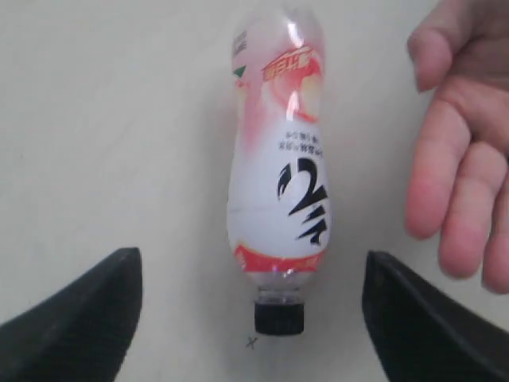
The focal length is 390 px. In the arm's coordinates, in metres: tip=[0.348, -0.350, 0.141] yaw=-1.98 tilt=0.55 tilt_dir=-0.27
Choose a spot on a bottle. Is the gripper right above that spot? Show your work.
Bottle: at (278, 183)
Spot straight below the gripper: (272, 264)
Gap right in the image: about 0.005 m
Gap up in the image: about 0.045 m
Image right, in the arm's axes = (cos(yaw), sin(yaw)) = (cos(-1.98), sin(-1.98)) = (-0.398, -0.917)
Image up, in the arm's axes = (-sin(yaw), cos(yaw)) = (0.917, -0.398)
Move = gap right * image right + gap up * image up = 0.005 * (-0.398, -0.917) + 0.045 * (0.917, -0.398) = (0.039, -0.022) m
Goal = tip + move = (0.348, -0.350) + (0.039, -0.022) = (0.387, -0.372) m
Length of the move = sqrt(0.039^2 + (-0.022)^2) = 0.045 m
Lined up (within 0.02 m)? 0.045 >= 0.02, so no
